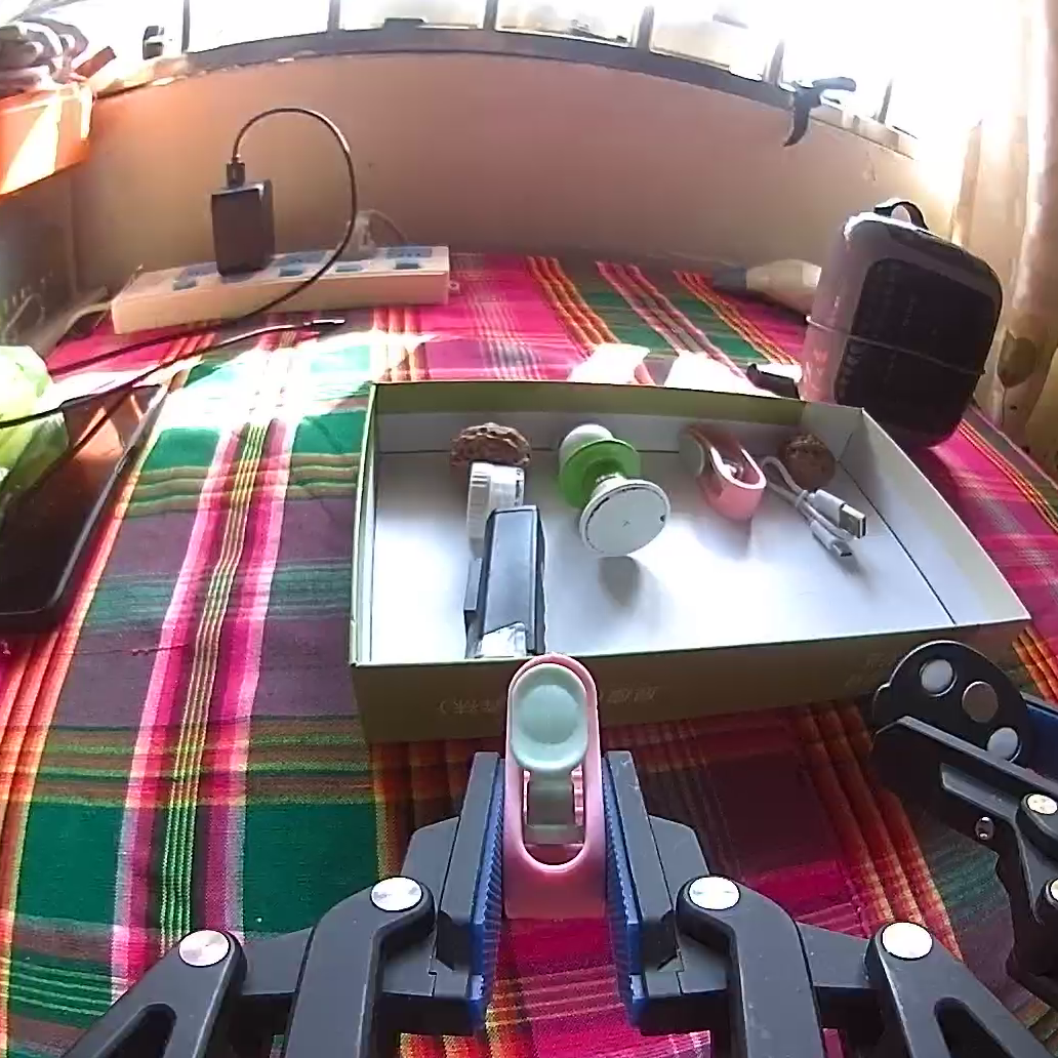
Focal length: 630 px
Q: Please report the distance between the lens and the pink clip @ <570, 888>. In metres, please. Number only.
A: 0.098
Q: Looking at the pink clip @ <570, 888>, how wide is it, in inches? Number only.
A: 0.7
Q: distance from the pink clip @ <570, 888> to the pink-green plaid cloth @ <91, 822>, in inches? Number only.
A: 5.5
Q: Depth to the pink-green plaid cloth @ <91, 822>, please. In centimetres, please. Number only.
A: 13.8
